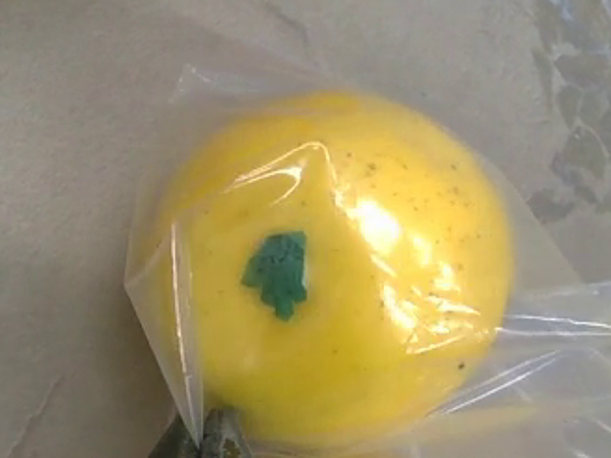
<question>the yellow fruit near x=343, y=242, width</question>
<answer>Something like 75 millimeters.</answer>
<question>Distance of the yellow fruit near x=343, y=242 from the lens?</question>
<answer>Its depth is about 149 millimeters.</answer>
